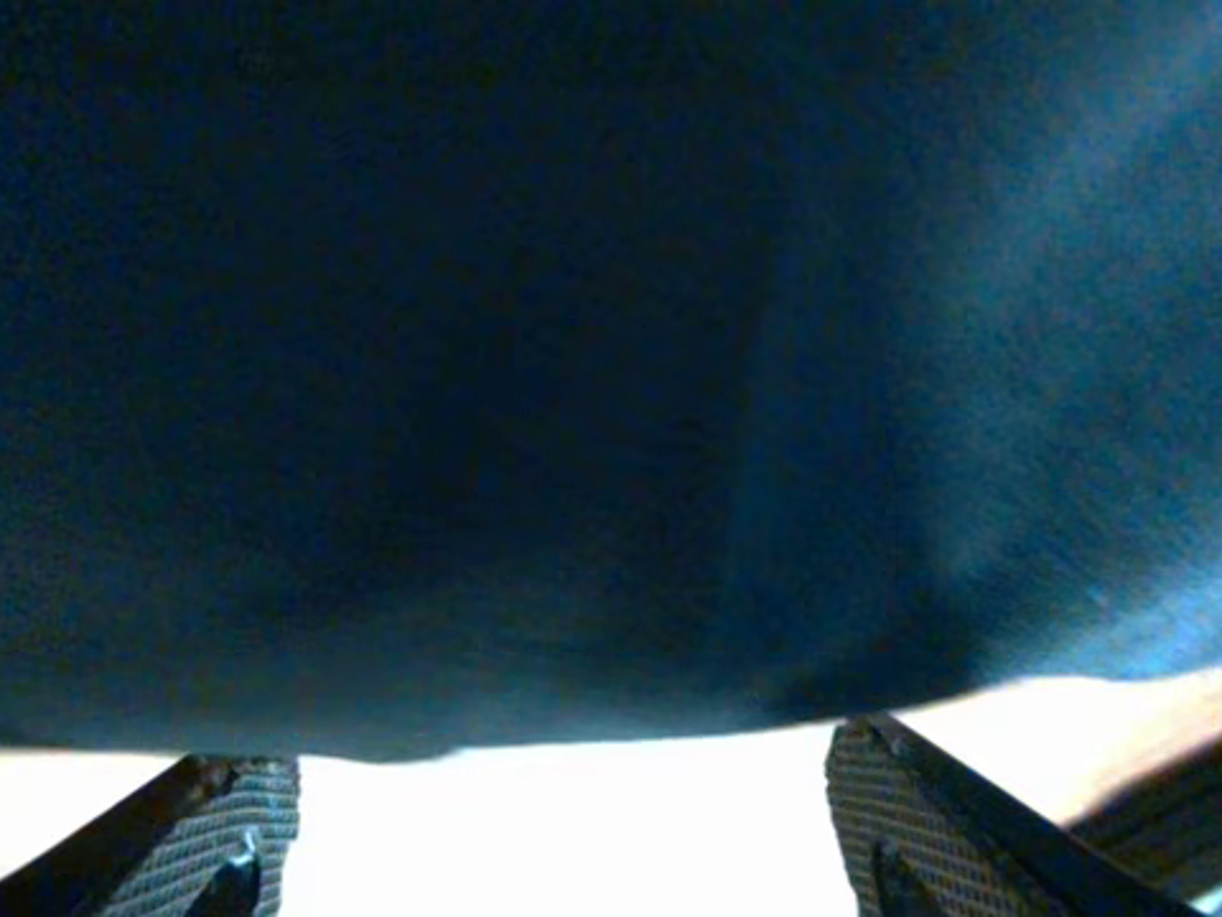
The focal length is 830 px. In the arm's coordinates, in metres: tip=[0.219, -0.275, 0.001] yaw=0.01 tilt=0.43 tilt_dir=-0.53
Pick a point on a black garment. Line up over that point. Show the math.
Black garment: at (426, 380)
Going straight down, the gripper lands at: (518, 657)
Error right in the image ≈ -0.007 m
Error up in the image ≈ 0.040 m
Image right, in the arm's axes = (cos(yaw), sin(yaw)) = (cos(0.01), sin(0.01)) = (1.000, 0.010)
Image up, in the arm's axes = (-sin(yaw), cos(yaw)) = (-0.010, 1.000)
Move = error right · image right + error up · image up = -0.007 · (1.000, 0.010) + 0.040 · (-0.010, 1.000) = (-0.007, 0.040) m
Target = tip + move = (0.219, -0.275) + (-0.007, 0.040) = (0.212, -0.235) m
Length of the move = √((-0.007)² + 0.040²) = 0.041 m
Lined up to begin with (within 0.02 m)? 0.041 ≥ 0.02, so no
